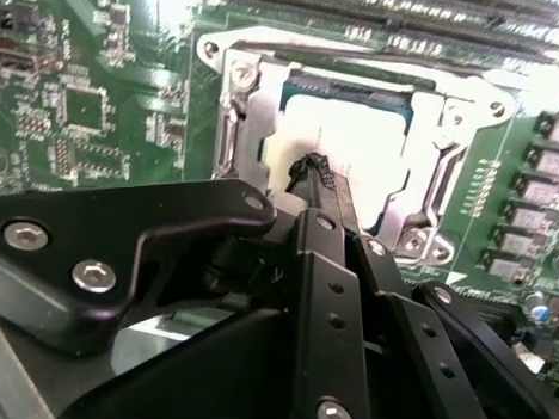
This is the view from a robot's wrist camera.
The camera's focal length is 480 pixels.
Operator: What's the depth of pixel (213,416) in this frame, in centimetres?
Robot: About 6.6 cm
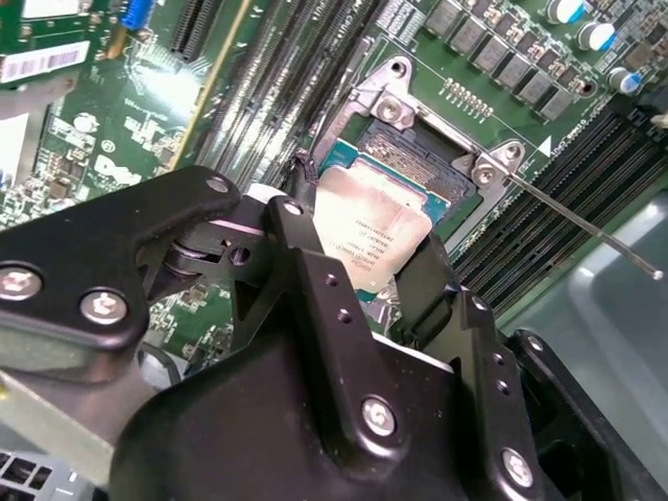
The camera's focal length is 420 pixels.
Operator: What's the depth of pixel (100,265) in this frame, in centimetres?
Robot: About 6.9 cm
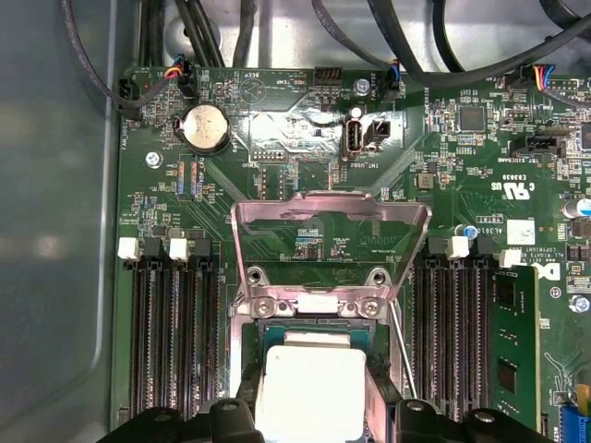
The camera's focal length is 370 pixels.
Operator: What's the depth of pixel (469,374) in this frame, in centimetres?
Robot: About 16.1 cm
